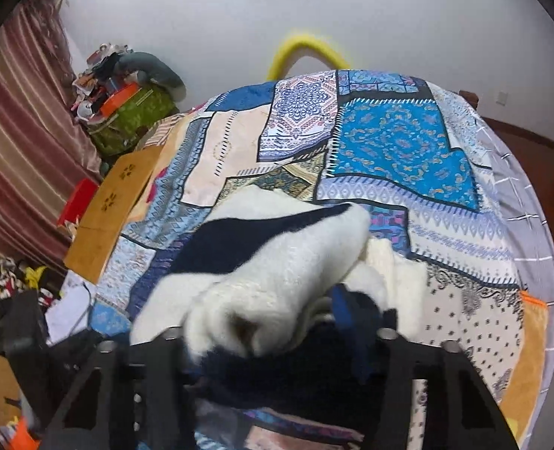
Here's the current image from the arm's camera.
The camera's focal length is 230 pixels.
Question: Say the depth of the spot at pixel x=430, y=268.
(A) 21.1 cm (B) 43.9 cm
Answer: A

Question: What distance is there between the spot at pixel x=109, y=121 and the spot at pixel x=171, y=49?
(A) 62.2 cm (B) 38.8 cm
Answer: A

Question: Range to the spot at pixel x=109, y=121?
(A) 205.9 cm (B) 59.6 cm (C) 110.8 cm (D) 382.7 cm
Answer: C

Question: What distance is the spot at pixel x=137, y=60 from the camera at?
(A) 148.7 cm (B) 97.6 cm (C) 64.1 cm (D) 42.1 cm
Answer: B

Question: in the picture how much farther away the spot at pixel x=171, y=49 is than the spot at pixel x=387, y=52
(A) 12.8 cm (B) 30.8 cm (C) 19.8 cm (D) 8.2 cm
Answer: C

Question: Quick one: depth of the spot at pixel x=309, y=49?
(A) 155.5 cm (B) 99.6 cm
Answer: B

Question: How far into the scene is the spot at pixel x=168, y=58, counting from the camera?
(A) 34.8 cm (B) 205.3 cm (C) 113.6 cm (D) 62.9 cm
Answer: C

